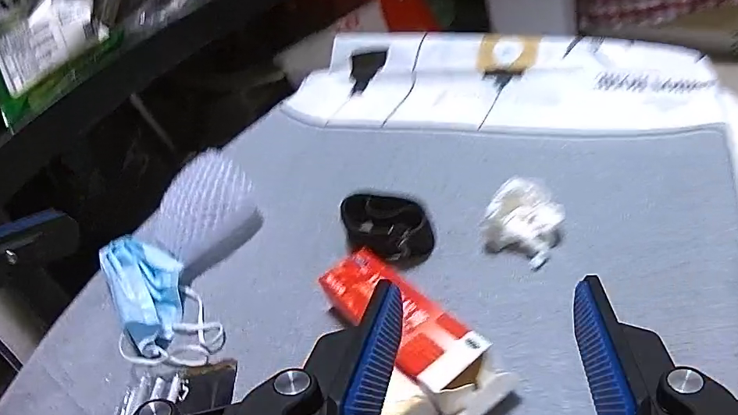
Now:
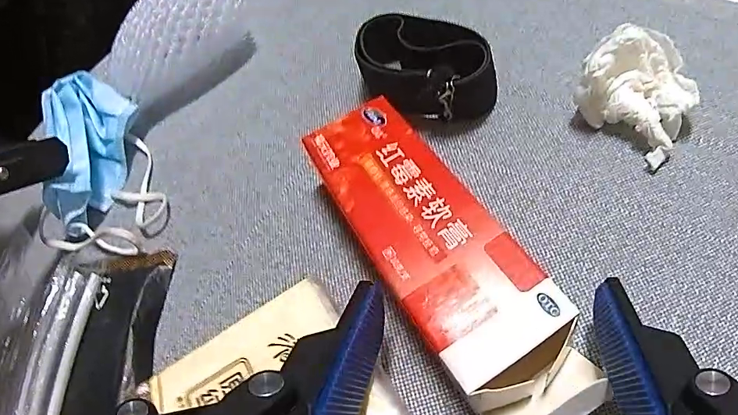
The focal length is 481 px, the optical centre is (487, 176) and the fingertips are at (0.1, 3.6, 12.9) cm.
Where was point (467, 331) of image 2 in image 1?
[429, 364]
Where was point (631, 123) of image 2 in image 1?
[517, 243]
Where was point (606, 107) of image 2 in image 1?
[502, 235]
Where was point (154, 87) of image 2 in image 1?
[194, 250]
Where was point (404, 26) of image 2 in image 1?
[370, 201]
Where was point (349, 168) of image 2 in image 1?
[351, 292]
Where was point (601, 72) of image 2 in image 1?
[494, 214]
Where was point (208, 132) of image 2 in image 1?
[241, 280]
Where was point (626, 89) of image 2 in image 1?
[515, 220]
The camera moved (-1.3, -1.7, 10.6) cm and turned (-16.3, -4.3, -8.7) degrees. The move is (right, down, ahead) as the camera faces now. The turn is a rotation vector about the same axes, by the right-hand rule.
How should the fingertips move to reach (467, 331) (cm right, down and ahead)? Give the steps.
Match in image 1: (429, 364)
Lens distortion: too large to triangulate
Estimated depth: about 11.1 cm
Right of the camera = (x - centre x) * depth / focal length = (467 - 487) * 11.1 / 481 = -0.5 cm
Down from the camera = (y - centre y) * depth / focal length = (331 - 176) * 11.1 / 481 = 3.6 cm
From the fingertips = (right, down, depth) - fingertips = (-0.5, 3.6, 11.1) - (0.1, 3.6, 12.9) = (-0.6, 0.0, -1.8) cm
Between the fingers? yes
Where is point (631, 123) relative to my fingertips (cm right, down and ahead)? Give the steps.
Match in image 1: (517, 243)
Lens distortion: too large to triangulate
Estimated depth: about 17.0 cm
Right of the camera: about 5.3 cm
Down from the camera: about -1.9 cm
From the fingertips = (right, down, depth) - fingertips = (5.3, -1.9, 17.0) - (0.1, 3.6, 12.9) = (5.2, -5.5, 4.1) cm
Between the fingers? no
